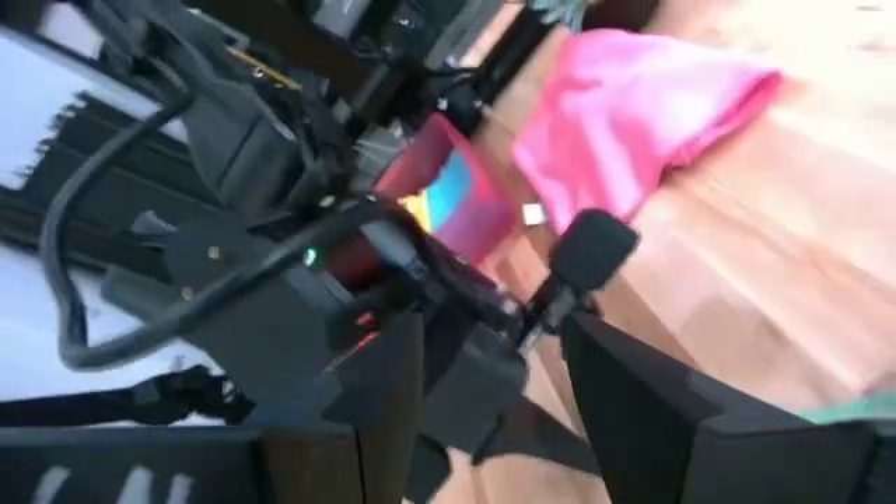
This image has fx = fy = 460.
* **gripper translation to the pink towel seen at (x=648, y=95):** right: 13.2 centimeters, then up: 4.8 centimeters, then forward: 25.9 centimeters
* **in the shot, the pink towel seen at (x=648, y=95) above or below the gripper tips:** above
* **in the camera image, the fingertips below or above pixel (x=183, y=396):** above
